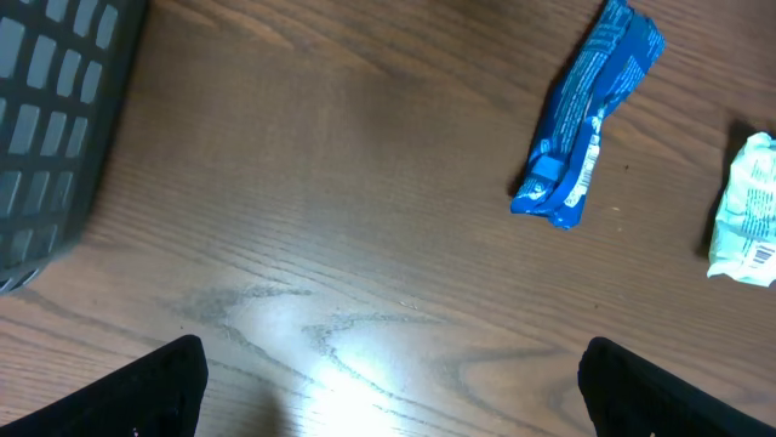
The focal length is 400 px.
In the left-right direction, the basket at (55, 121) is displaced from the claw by 19 centimetres left.
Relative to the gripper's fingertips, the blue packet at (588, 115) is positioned 15 centimetres right, 1 centimetre up and 23 centimetres forward.
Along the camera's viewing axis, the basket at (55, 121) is 23 centimetres out.
